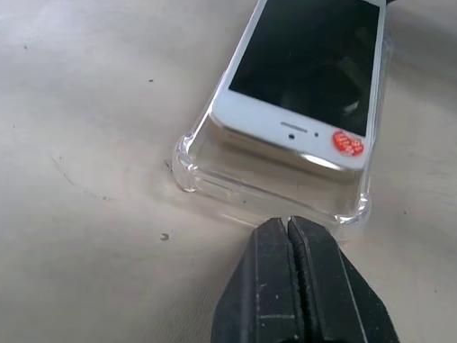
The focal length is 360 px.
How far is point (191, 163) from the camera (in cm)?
10.8
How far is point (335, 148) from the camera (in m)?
0.11
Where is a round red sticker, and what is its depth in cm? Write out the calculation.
Location: (348, 146)
Edge pixels: (332, 138), (363, 151)
Apparent span = sqrt((363 - 332)^2 + (151 - 138)^2) = 34 px
Actual span: about 1.0 cm
Depth = focal length * actual span / apparent span = 360 * 1.0 / 34 = 10.6 cm
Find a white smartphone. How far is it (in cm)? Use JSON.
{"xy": [299, 87], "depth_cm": 11.9}
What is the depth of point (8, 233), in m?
0.09
